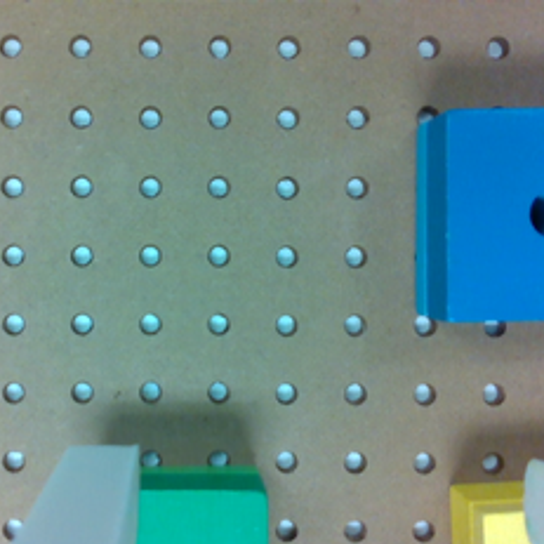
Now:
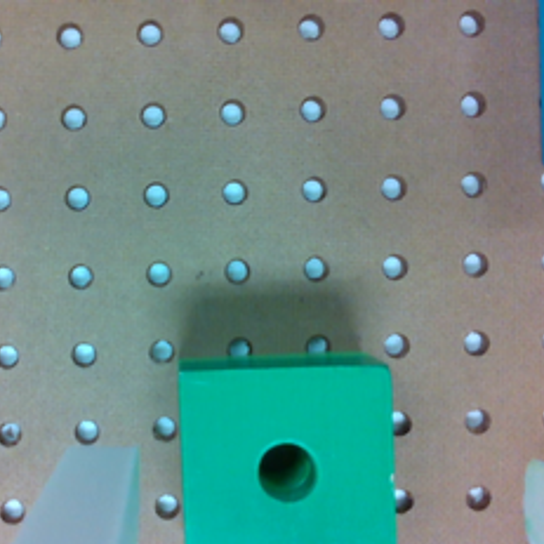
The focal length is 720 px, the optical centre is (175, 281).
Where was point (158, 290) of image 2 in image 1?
[81, 406]
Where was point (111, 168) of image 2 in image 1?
[44, 300]
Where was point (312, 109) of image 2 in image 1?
[218, 254]
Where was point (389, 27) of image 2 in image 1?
[287, 187]
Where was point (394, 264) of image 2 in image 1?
[287, 390]
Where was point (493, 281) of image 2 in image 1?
[370, 409]
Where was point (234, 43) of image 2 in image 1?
[153, 196]
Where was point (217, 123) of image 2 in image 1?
[137, 265]
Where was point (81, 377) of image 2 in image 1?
[10, 481]
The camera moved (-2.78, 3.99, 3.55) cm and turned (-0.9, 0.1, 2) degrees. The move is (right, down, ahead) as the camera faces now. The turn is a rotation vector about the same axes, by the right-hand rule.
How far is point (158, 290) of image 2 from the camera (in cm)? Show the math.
In image 1: (81, 406)
Lens distortion: small
With the camera's turn undone = (81, 406) rotated by (0.9, -0.1, -2) degrees = (84, 398)
Disparity in y = 398 - 290 = 108 px
Pixels from centre = 398 - 281 = 117 px
Depth = (focal length × move down - pixels from centre × move ahead) / disparity = (720 × 3.99 - 117 × 3.55) / 108 = (2872.8 - 415.35) / 108 = 2457.45 / 108 = 22.8 cm
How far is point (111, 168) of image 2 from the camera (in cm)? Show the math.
In image 1: (44, 300)
Lens distortion: small
With the camera's turn undone = (44, 300) rotated by (0.9, -0.1, -2) degrees = (43, 293)
Disparity in y = 293 - 168 = 125 px
Pixels from centre = 293 - 281 = 12 px
Depth = (focal length × move down - pixels from centre × move ahead) / disparity = (720 × 3.99 - 12 × 3.55) / 125 = (2872.8 - 42.6) / 125 = 2830.2 / 125 = 22.6 cm
